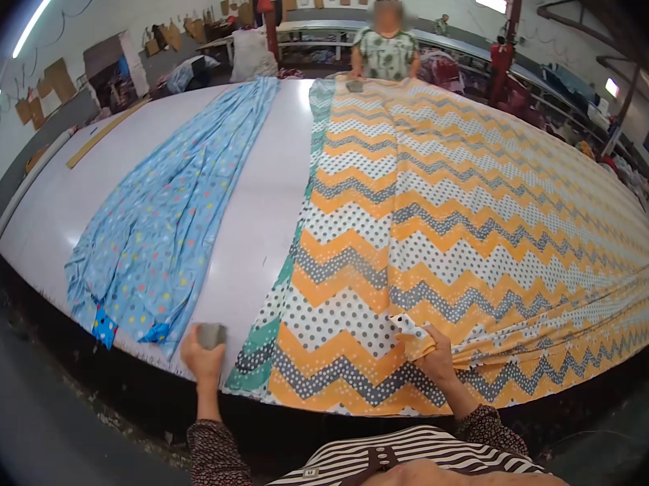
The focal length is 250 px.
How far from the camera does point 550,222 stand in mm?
743

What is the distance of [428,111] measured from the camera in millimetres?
1097

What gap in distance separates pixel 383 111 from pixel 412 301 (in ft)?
3.312

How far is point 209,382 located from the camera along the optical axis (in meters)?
0.404

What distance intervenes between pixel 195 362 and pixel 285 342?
8.35 inches

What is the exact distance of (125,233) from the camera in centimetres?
71.9

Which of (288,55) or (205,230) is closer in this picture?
(205,230)

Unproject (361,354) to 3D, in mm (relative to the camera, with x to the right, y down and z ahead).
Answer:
(83, 249, 516)

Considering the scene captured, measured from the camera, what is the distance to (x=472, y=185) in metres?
0.839

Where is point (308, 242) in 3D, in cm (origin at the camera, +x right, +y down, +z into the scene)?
(-4.3, -0.1, 68.5)

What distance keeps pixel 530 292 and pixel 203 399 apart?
36.38 inches

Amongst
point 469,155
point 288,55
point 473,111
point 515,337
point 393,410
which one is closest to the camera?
point 393,410

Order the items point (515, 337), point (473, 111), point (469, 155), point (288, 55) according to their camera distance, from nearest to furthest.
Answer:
point (515, 337)
point (469, 155)
point (473, 111)
point (288, 55)

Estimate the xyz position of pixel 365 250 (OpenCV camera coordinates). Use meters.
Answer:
(0.110, 0.019, 0.673)

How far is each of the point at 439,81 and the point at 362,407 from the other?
3413 millimetres

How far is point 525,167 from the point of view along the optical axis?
0.965m

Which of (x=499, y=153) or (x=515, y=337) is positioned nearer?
(x=515, y=337)

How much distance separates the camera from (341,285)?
0.613 meters

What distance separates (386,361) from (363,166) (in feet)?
2.166

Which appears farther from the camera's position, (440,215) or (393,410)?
(440,215)

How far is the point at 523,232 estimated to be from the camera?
71.5cm

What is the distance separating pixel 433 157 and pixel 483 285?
58.1cm

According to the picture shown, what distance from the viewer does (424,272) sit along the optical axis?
615 millimetres
